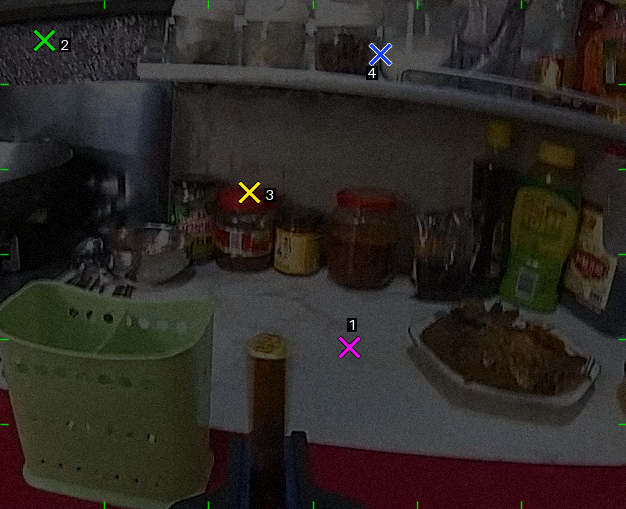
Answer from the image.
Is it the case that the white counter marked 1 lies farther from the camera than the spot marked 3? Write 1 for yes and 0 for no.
0
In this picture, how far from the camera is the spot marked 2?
Measured from the camera, the spot marked 2 is 784 mm away.
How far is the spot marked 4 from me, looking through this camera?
In camera coordinates, the spot marked 4 has a depth of 689 mm.
